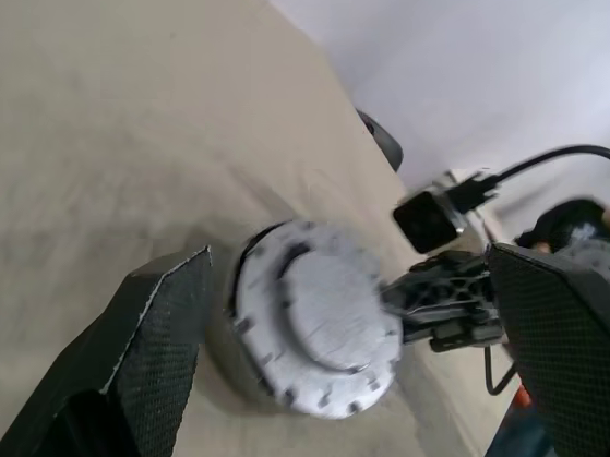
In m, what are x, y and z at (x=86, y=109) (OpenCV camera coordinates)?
(-0.115, -0.063, 0.225)

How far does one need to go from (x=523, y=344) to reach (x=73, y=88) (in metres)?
0.240

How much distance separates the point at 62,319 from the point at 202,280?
0.082 metres

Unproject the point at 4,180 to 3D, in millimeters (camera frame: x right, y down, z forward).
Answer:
(-116, -19, 163)

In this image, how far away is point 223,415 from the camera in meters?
0.179

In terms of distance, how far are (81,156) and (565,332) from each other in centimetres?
20.6

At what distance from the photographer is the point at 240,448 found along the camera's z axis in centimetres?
17.6

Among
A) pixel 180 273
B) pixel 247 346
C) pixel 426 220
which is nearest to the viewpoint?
pixel 180 273

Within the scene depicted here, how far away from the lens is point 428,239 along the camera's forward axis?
290 millimetres

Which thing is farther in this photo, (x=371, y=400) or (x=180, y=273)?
(x=371, y=400)

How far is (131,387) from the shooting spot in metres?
0.063

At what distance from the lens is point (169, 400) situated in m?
0.077

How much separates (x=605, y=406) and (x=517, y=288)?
3.1 cm

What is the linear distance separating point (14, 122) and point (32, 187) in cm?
3.5

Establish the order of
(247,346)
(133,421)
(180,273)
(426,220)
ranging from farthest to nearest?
(426,220) → (247,346) → (180,273) → (133,421)

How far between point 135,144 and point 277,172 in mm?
151

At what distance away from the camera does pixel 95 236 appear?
0.182 m

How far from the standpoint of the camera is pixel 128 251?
19.1 cm

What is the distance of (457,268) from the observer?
0.850 feet

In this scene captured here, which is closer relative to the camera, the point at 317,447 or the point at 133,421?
the point at 133,421

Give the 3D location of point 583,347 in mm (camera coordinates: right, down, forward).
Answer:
(45, 19, 68)

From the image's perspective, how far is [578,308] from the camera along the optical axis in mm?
69

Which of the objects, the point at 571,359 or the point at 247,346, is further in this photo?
the point at 247,346
